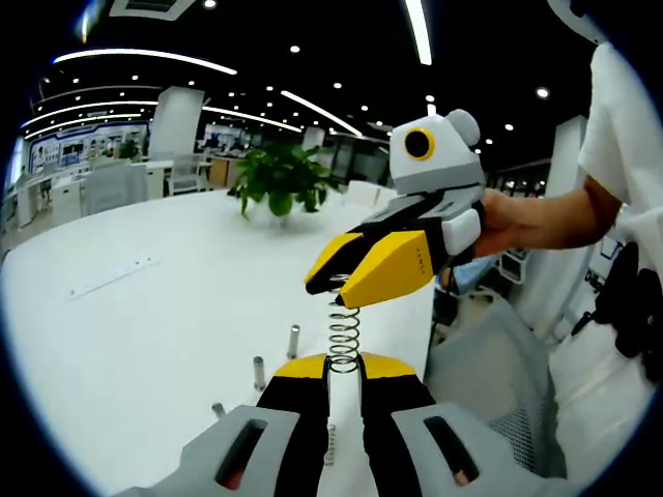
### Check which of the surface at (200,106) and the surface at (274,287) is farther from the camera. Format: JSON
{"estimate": "surface at (200,106)"}

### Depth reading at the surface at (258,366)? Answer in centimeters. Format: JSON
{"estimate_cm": 20.4}

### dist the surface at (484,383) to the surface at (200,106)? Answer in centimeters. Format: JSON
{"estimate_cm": 655.4}

